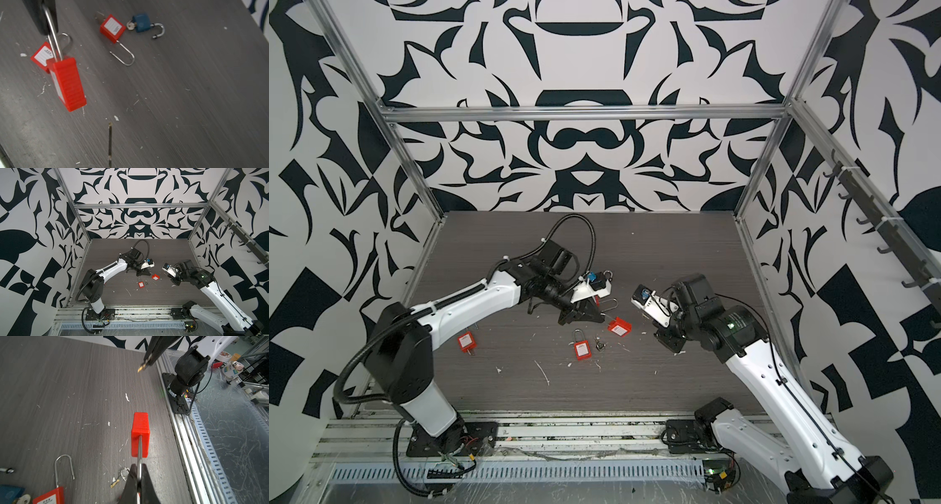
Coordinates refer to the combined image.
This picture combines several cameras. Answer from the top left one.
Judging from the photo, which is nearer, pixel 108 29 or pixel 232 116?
pixel 108 29

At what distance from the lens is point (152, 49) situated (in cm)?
35.3

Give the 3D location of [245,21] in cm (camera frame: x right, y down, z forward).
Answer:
(31.0, -16.5, 47.6)

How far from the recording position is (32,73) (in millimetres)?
247

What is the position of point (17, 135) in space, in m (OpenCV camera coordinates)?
(-0.223, 0.091, 0.215)

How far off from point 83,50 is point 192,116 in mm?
297

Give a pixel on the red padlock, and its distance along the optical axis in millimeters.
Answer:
[69, 83], 113 millimeters

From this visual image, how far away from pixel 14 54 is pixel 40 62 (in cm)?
6.6

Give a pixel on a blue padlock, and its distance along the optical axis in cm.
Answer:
[142, 23], 34.1 cm

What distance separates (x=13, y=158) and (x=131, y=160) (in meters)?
0.231

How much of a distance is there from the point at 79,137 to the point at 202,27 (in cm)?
41.1

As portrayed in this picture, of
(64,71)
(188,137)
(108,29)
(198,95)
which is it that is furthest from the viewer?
(198,95)

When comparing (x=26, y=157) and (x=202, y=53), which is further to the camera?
(x=202, y=53)

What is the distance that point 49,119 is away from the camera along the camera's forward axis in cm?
24.0

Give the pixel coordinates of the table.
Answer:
[196,102]

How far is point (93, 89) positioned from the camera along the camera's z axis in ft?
0.924

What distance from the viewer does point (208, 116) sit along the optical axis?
36.8cm

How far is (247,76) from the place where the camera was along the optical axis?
1.432ft

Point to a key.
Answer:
(110,144)

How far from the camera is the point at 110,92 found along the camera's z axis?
11.54 inches

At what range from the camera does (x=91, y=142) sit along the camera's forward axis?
0.846 ft
